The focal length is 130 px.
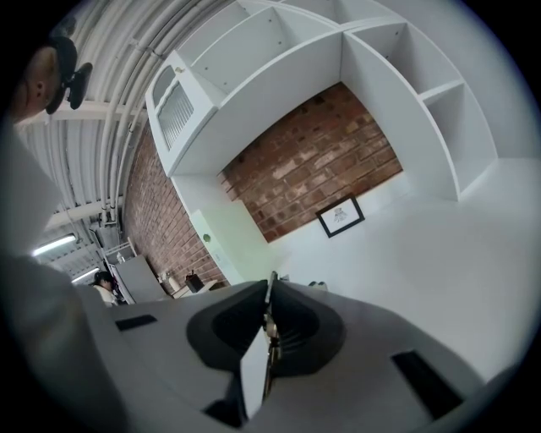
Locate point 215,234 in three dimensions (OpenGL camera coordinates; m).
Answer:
(-0.168, -0.049, -0.354)

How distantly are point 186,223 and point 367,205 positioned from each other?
1.14m

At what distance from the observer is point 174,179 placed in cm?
38.0

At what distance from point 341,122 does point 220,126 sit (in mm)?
473

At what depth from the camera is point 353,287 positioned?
0.20 meters

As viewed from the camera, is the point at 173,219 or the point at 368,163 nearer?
the point at 368,163

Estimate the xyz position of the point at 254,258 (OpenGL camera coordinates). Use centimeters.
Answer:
(-6.6, -14.6, -44.7)

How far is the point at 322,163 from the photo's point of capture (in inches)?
19.44

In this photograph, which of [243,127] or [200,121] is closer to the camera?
[200,121]

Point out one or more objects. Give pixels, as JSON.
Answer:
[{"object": "clip", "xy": [269, 320]}]

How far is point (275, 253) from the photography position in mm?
583

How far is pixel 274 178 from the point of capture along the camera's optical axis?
1.891ft

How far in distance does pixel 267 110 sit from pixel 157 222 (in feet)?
4.84

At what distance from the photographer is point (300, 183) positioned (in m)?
0.55

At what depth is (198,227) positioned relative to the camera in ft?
1.17

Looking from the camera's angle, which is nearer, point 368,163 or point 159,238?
point 368,163

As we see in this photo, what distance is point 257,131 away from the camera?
451mm

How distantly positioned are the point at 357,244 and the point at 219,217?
429 millimetres
